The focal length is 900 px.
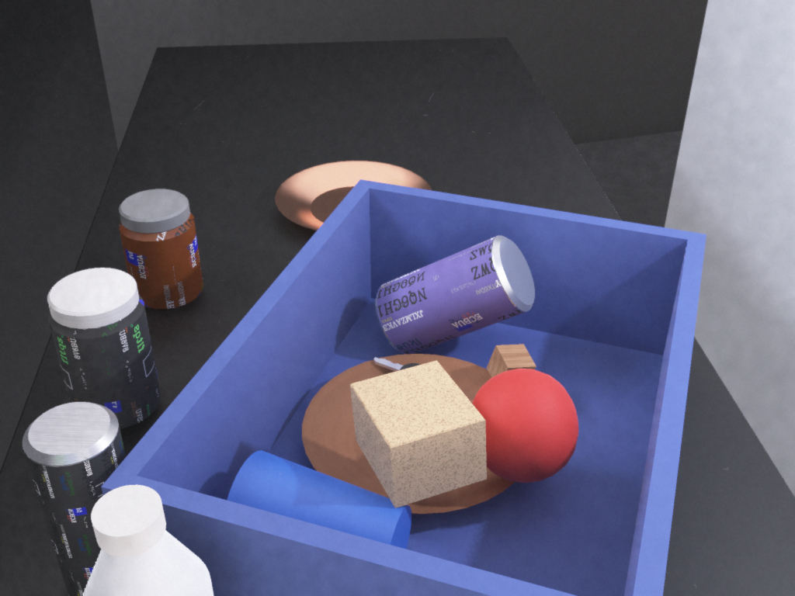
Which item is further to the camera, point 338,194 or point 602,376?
point 338,194

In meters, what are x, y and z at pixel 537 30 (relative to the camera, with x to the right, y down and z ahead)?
(0.479, -0.915, 3.091)

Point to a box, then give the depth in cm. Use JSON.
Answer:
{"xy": [418, 432], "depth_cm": 54.8}

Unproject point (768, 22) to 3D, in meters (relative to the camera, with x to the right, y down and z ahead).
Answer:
(0.549, -0.408, 1.338)

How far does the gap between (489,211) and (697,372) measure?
0.226m

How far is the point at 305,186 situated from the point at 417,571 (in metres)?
0.654

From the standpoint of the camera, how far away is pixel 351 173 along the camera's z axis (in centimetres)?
106.5

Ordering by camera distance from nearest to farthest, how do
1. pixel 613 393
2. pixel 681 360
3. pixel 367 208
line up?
pixel 681 360
pixel 613 393
pixel 367 208

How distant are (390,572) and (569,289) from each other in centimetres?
39.3

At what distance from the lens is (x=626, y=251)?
74.8 centimetres

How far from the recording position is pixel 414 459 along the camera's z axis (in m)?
0.549

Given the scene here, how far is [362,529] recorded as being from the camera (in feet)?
1.803

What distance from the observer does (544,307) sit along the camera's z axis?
804 millimetres

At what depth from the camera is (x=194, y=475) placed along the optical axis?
0.575 m

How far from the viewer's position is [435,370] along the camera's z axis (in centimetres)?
60.6

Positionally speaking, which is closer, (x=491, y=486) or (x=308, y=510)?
(x=308, y=510)

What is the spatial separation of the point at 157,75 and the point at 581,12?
6.892 feet

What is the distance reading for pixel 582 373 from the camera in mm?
769
